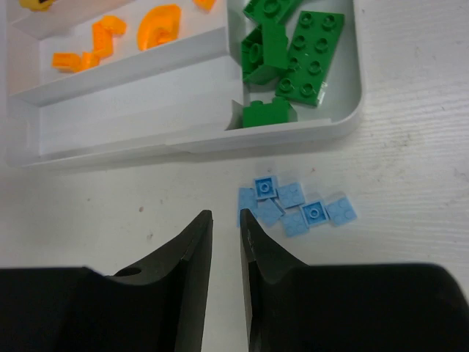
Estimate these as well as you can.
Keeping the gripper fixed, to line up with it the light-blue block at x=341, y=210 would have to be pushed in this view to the left.
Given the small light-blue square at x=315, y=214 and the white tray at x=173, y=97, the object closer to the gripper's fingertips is the small light-blue square.
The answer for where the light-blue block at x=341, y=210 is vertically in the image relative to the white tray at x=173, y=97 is down.
